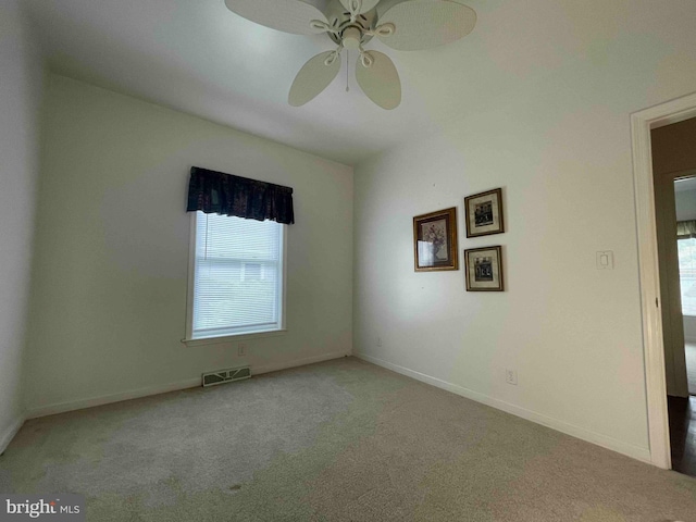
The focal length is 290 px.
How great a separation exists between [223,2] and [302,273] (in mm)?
2611

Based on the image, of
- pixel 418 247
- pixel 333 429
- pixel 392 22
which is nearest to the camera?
pixel 392 22

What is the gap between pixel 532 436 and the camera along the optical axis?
1.99 meters

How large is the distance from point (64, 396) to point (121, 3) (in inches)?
112

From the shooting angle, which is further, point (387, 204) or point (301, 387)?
point (387, 204)

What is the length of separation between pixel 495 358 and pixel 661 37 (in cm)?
240

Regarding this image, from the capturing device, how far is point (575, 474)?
160 centimetres

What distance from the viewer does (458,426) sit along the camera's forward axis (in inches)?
83.7

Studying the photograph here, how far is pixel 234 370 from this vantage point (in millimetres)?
3059

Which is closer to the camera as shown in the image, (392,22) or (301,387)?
(392,22)

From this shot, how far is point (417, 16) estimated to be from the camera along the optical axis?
56.8 inches

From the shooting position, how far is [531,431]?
207cm

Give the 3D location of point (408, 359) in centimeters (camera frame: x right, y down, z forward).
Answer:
(68, 111, 325)

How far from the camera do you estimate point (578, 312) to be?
2035 millimetres

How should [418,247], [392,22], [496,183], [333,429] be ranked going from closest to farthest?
1. [392,22]
2. [333,429]
3. [496,183]
4. [418,247]

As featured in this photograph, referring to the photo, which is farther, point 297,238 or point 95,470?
point 297,238

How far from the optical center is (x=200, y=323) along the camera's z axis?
2959 millimetres

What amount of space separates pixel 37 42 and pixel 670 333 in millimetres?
5759

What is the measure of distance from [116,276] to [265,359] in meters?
1.68

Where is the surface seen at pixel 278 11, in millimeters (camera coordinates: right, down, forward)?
(-338, -1223, 1409)

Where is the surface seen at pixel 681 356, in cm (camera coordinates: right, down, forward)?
(315, 90, 272)

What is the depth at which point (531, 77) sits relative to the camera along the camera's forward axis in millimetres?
2246

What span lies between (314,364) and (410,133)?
298cm
